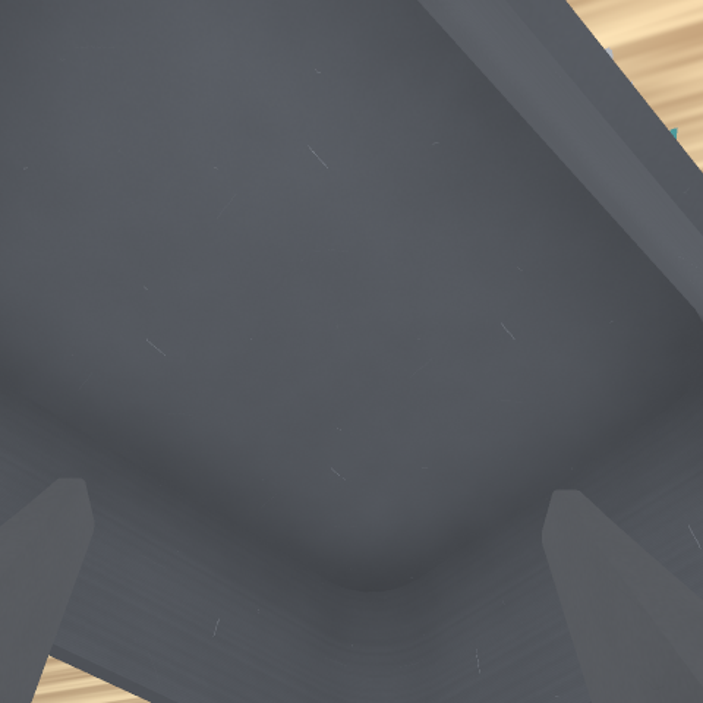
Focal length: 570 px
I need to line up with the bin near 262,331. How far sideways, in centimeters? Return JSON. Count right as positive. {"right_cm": -1.8}
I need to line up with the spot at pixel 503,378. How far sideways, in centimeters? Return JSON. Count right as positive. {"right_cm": 5.7}
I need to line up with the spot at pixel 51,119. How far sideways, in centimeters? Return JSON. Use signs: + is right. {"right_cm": -6.8}
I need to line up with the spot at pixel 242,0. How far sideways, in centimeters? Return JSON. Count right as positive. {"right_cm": -1.8}
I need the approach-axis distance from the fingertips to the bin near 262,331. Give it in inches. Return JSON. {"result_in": 2.7}
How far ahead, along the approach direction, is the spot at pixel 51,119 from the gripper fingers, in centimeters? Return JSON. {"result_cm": 6.7}
